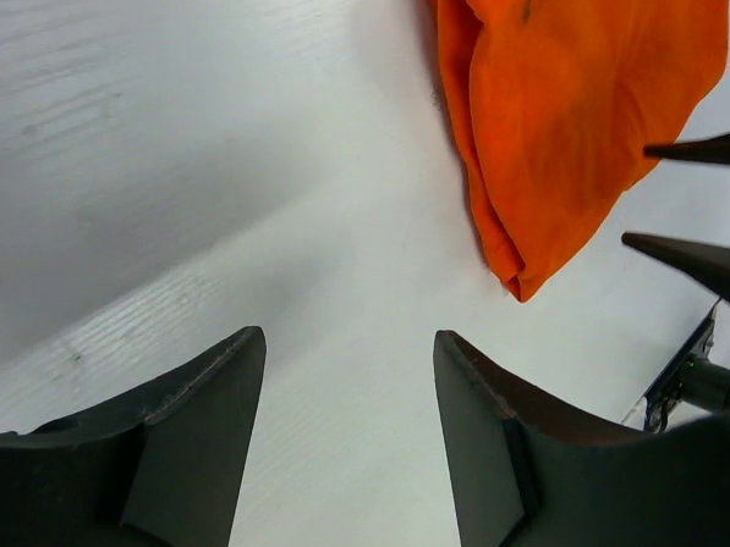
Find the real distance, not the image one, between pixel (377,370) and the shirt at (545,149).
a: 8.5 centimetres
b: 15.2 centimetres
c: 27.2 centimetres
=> b: 15.2 centimetres
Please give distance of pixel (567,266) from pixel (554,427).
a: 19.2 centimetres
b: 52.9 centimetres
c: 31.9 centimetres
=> c: 31.9 centimetres
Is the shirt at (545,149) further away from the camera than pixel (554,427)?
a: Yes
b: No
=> a: Yes
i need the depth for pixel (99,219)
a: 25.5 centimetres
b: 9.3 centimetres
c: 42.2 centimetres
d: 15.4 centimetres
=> d: 15.4 centimetres
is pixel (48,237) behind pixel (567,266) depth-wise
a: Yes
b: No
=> b: No
